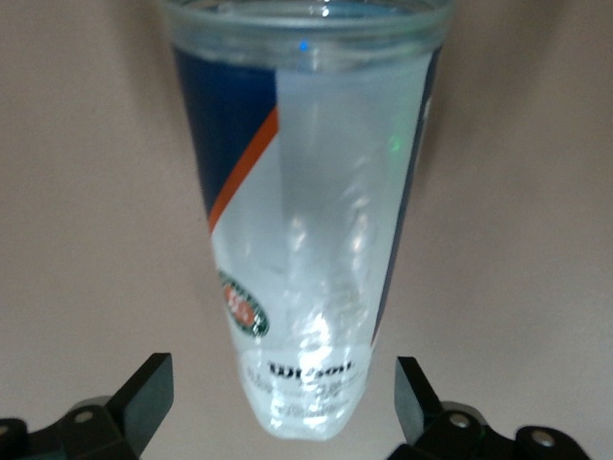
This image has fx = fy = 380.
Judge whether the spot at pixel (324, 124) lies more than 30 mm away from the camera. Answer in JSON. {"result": true}
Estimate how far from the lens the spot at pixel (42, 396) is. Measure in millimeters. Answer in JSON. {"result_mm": 320}
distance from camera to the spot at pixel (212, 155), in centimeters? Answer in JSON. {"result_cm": 10}
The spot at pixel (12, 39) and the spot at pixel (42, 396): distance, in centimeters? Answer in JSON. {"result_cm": 30}
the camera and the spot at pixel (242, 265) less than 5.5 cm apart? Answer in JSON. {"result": false}
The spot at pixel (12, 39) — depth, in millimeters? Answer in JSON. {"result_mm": 140}
